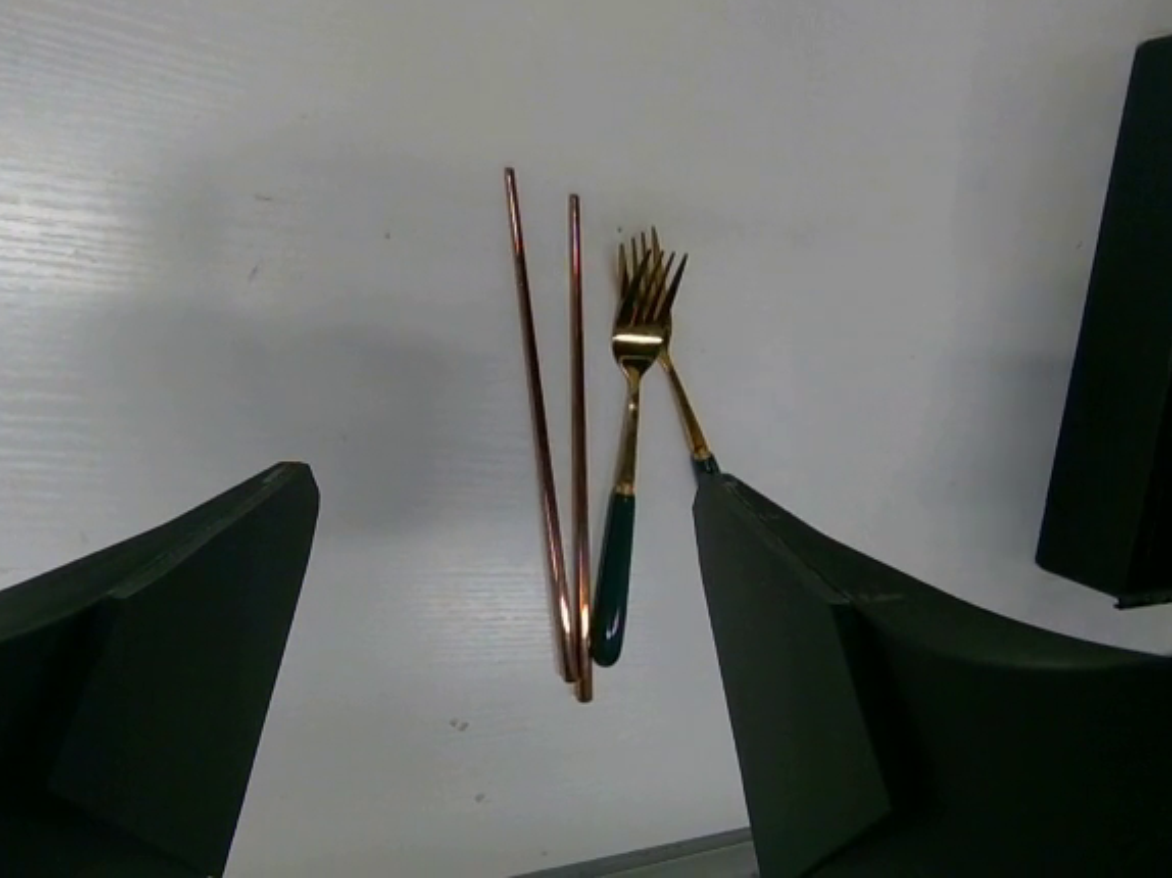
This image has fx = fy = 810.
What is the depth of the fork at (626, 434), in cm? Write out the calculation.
Actual size ≈ 18.2 cm
Edges: (590, 649), (657, 250)
Size in pixels = √((657 − 590)² + (649 − 250)²) = 405 px
Depth = focal length × actual size ÷ size in pixels = 810 × 18.2 ÷ 405 = 36.4 cm
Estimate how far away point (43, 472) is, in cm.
26.9
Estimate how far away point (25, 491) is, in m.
0.267
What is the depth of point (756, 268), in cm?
37.3
